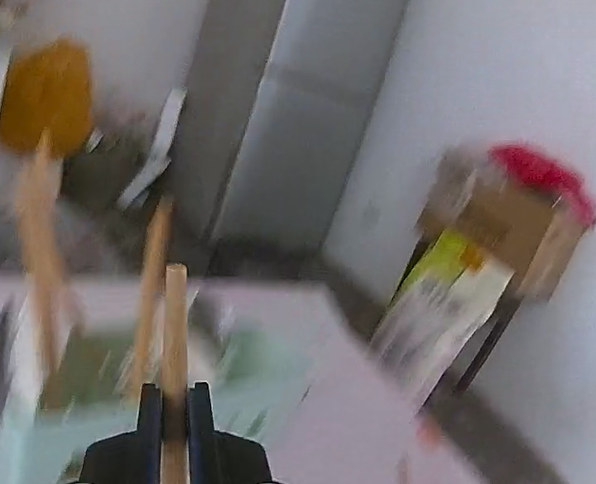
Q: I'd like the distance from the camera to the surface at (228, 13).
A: approximately 1.96 meters
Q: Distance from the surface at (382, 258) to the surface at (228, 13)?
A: approximately 1.20 meters
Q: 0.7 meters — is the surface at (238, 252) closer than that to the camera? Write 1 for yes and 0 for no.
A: 0
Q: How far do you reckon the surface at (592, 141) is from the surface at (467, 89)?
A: approximately 0.56 meters
